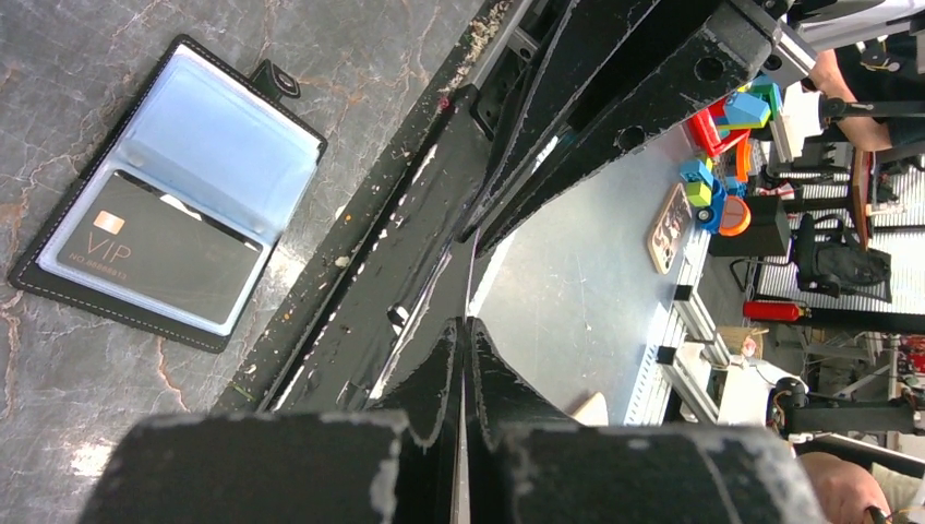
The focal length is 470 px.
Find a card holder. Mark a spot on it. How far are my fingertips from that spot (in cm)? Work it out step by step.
Where the fingertips would meet: at (463, 322), depth ≈ 14.9 cm
Card holder: at (148, 250), depth ≈ 25.1 cm
Forward = object depth - fingertip depth = 25.1 - 14.9 = 10.2 cm
Right of the fingertips ≈ -17.0 cm
Down from the fingertips ≈ -2.6 cm
Straight-line distance = √(forward² + right² + down²) = √(10.2² + (-17.0)² + (-2.6)²) = 20.0 cm
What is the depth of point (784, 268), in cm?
361.4
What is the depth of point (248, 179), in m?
0.287
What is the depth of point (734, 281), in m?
3.638
